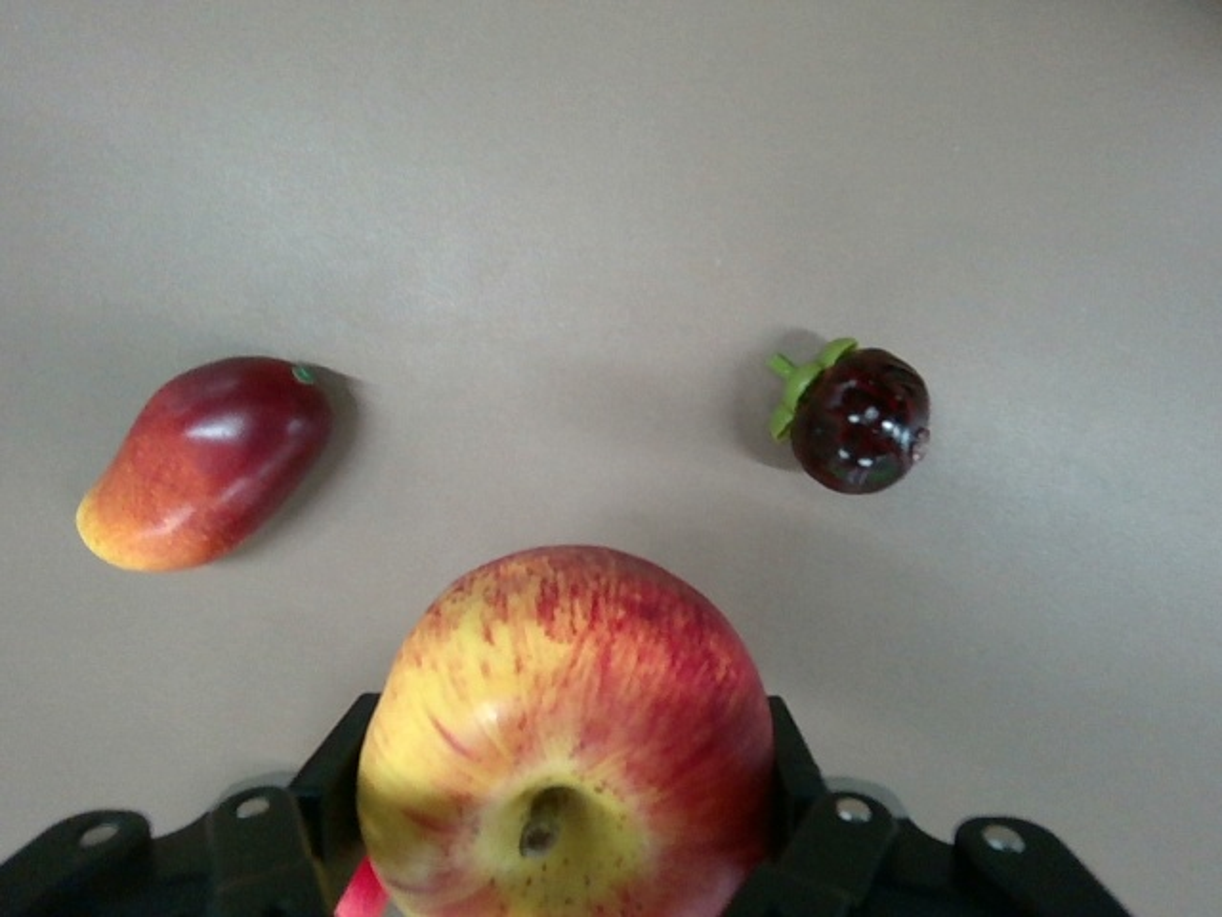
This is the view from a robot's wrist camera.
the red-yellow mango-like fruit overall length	11 centimeters
